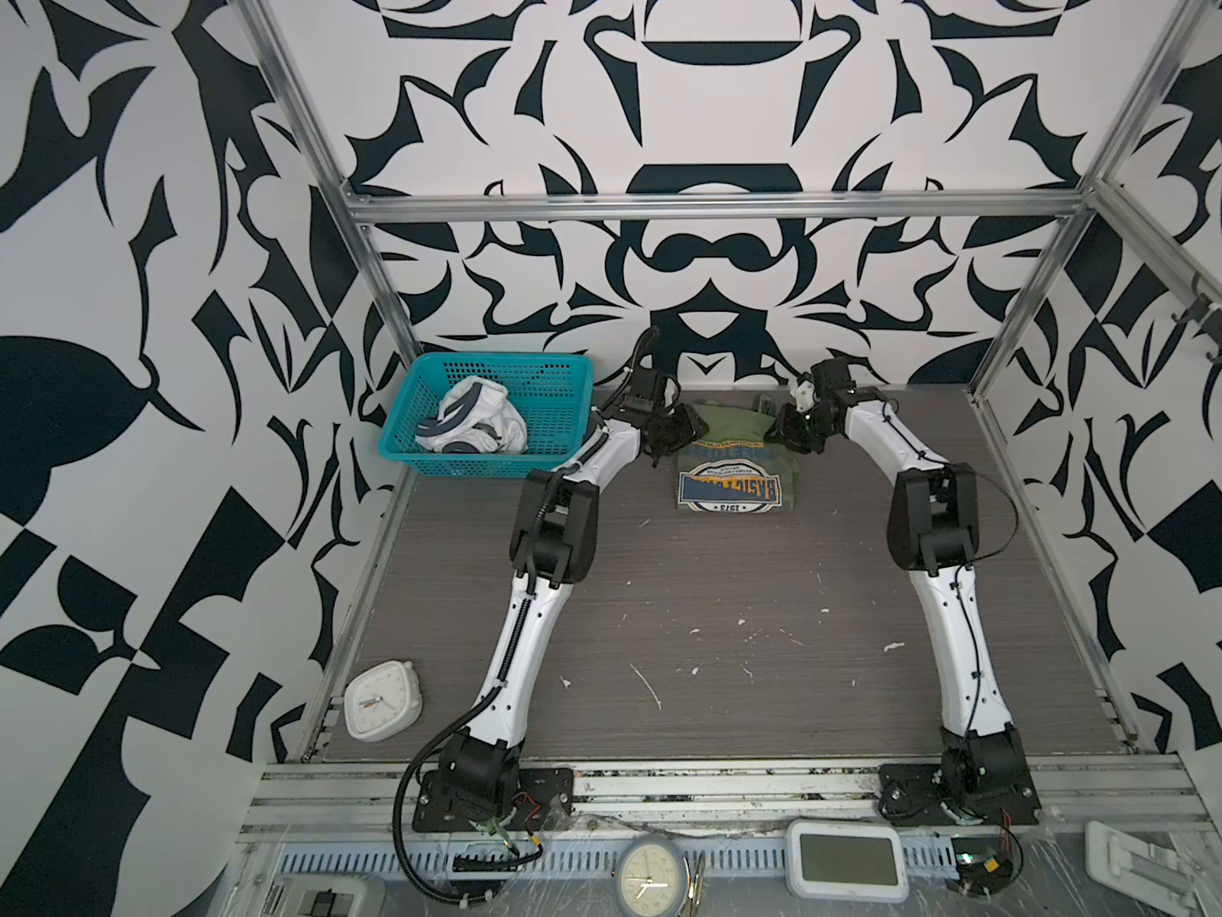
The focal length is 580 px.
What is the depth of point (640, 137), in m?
0.89
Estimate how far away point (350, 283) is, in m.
1.00
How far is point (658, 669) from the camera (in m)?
0.86
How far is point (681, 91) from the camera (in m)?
0.84
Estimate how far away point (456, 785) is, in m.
0.66
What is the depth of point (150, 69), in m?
0.62
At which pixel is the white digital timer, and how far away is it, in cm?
(825, 861), 67.3 cm
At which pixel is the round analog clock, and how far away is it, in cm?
(651, 870), 66.9 cm
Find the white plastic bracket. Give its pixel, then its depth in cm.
(1120, 862), 68.8 cm
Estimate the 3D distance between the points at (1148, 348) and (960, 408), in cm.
41.5
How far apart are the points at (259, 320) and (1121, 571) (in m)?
1.30
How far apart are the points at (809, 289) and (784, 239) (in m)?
0.12
